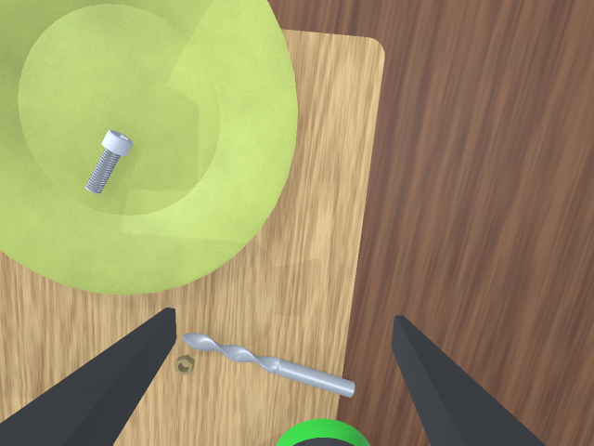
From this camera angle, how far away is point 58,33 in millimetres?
185

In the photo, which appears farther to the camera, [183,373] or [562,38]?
[183,373]

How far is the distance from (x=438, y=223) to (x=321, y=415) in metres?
0.134

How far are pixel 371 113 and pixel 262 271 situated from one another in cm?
10.2

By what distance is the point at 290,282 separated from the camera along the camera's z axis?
8.39 inches

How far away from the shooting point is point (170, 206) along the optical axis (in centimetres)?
20.1

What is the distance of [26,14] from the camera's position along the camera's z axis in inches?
7.08

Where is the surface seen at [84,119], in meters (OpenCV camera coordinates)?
(-0.107, -0.052, 0.193)

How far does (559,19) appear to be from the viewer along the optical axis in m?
0.182

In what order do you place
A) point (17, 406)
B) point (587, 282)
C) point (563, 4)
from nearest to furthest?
point (563, 4) < point (587, 282) < point (17, 406)

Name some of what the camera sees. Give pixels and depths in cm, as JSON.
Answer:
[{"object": "plate", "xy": [177, 119], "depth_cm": 19.2}, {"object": "bolt", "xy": [109, 160], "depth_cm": 18.8}, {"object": "nut", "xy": [183, 369], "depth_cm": 22.3}]

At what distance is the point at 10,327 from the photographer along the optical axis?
8.79 inches

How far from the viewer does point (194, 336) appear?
8.52 inches

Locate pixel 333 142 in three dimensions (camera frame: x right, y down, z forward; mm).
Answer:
(19, -41, 196)

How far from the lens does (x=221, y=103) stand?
0.189 meters

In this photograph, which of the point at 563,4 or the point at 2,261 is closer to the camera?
the point at 563,4

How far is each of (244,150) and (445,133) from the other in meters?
0.102

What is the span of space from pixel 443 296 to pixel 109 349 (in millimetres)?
173
